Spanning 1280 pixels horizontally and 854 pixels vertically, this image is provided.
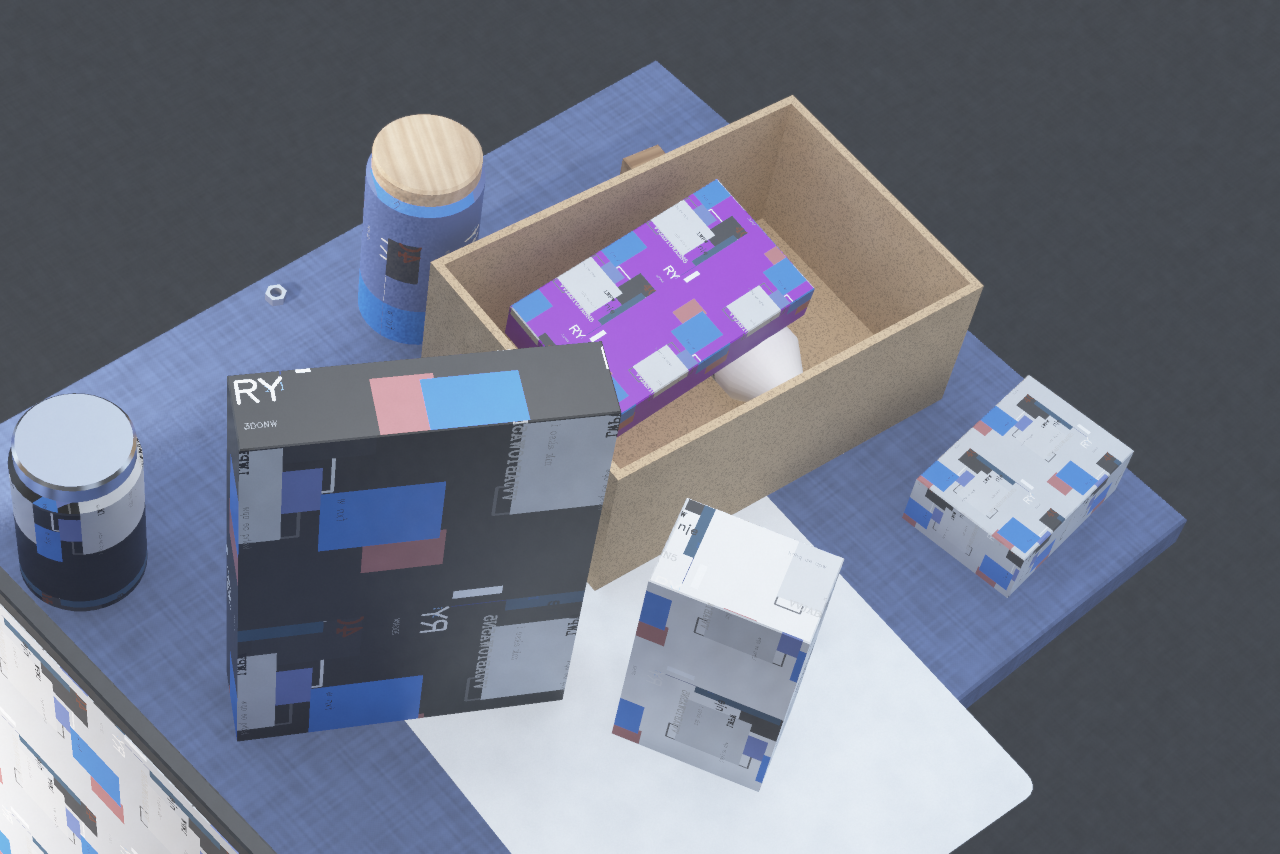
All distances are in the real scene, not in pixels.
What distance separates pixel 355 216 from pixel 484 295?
0.988 metres

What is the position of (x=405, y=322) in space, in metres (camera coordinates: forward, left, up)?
(1.648, 0.157, 0.070)

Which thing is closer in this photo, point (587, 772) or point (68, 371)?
point (587, 772)

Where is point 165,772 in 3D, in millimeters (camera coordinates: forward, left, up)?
(947, 182, -133)

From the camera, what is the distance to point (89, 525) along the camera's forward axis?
1436 millimetres

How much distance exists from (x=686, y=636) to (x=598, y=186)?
0.356m

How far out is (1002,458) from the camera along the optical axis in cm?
162.3

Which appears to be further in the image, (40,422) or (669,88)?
(669,88)

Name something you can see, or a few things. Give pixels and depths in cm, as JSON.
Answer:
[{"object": "jar", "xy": [415, 217], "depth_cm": 156.6}]

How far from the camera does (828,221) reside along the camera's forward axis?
171.6cm

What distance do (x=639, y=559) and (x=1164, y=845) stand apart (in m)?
0.871

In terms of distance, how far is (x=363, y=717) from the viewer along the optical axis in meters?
1.481

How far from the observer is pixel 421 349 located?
1.672 m

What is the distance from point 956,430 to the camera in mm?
1691

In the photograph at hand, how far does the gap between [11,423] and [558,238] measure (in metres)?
0.373

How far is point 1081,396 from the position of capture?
8.398 feet

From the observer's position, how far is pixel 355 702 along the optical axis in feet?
4.806
